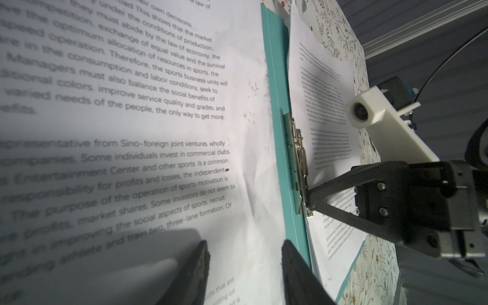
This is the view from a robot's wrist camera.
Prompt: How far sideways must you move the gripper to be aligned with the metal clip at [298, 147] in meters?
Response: 0.06 metres right.

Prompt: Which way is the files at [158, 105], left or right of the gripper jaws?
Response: Left.

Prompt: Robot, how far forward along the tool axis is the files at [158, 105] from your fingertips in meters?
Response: About 0.03 metres.

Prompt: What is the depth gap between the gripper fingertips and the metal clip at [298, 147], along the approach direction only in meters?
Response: About 0.10 metres.

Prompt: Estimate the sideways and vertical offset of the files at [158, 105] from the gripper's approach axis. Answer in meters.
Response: 0.04 metres left and 0.07 metres up.

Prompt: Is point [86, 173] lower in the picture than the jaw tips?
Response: No.

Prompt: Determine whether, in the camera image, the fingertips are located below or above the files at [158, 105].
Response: Below.

